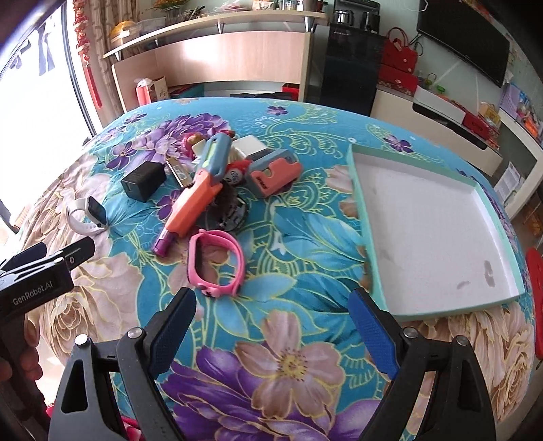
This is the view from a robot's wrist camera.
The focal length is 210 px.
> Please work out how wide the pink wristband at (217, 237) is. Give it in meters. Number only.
0.049
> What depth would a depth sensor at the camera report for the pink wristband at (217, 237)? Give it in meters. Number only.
0.187
